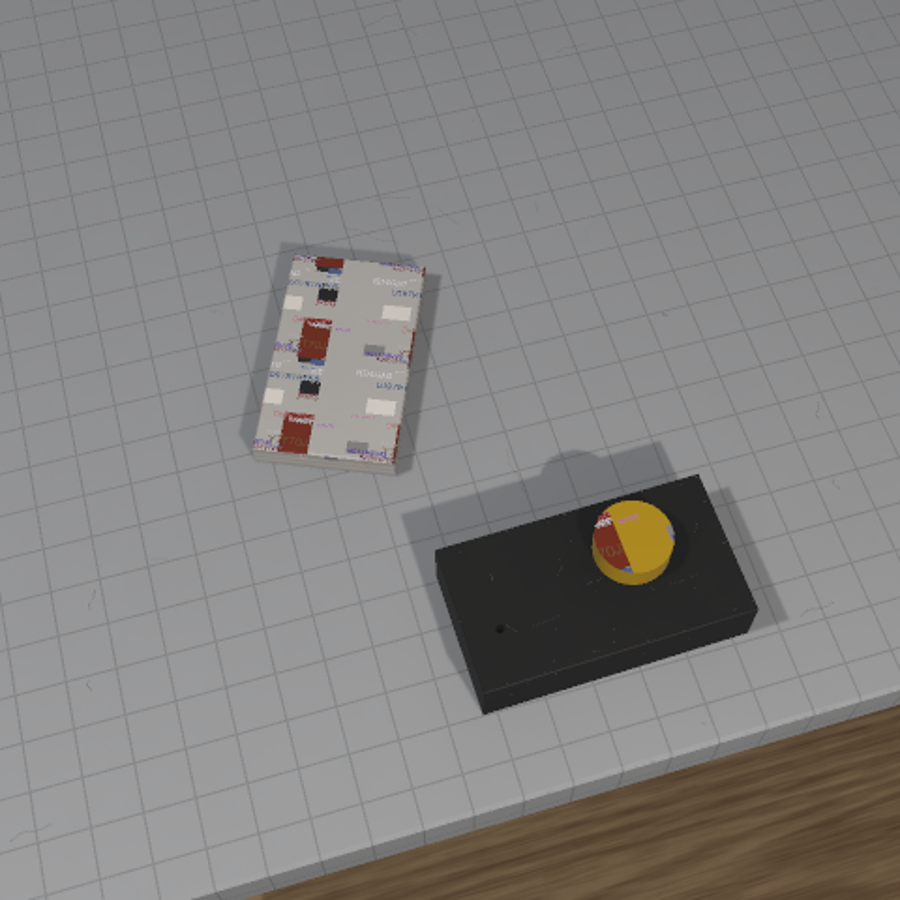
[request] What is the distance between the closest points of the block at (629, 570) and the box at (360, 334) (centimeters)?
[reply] 5.5 cm
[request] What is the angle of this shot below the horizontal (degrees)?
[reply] 62 degrees
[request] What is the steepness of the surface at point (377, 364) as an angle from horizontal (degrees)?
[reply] 0 degrees
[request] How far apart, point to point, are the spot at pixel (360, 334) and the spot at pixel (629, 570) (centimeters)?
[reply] 18.8 cm
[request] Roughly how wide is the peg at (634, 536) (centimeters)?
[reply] 3.5 cm
